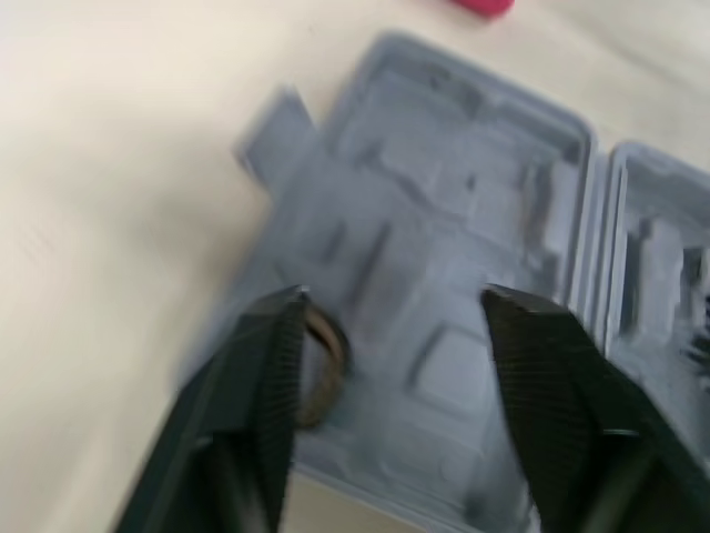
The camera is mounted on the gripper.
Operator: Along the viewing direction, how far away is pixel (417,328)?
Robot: 15.7 cm
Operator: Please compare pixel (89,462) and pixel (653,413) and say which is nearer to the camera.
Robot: pixel (653,413)
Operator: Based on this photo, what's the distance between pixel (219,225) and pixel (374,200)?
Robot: 6.1 cm
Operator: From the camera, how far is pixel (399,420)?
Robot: 14.3 cm
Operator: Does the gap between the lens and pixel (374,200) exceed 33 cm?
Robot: no
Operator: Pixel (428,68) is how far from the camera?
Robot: 20.9 cm
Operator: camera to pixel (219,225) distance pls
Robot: 16.3 cm
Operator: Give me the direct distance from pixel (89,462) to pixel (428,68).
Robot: 20.6 cm
